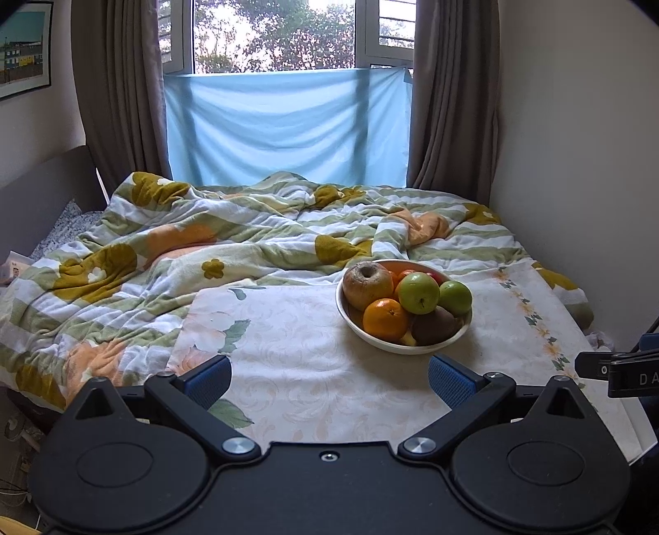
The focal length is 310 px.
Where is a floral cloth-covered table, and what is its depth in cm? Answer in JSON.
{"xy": [297, 329], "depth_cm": 42.3}
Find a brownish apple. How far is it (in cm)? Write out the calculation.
Position in the image: (368, 284)
Opposite edges: (344, 295), (391, 272)
Apparent size = sqrt((391 - 344)^2 + (295 - 272)^2) = 52 px
Actual size ≈ 7.3 cm
Distance = focal length * actual size / apparent size = 310 * 7.3 / 52 = 43.5 cm
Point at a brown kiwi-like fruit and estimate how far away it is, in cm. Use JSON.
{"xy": [437, 331], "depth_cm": 37.2}
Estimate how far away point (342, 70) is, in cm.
125.0
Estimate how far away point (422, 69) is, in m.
1.110
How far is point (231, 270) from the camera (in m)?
0.814
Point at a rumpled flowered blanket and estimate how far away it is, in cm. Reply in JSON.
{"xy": [206, 255], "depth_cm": 82.7}
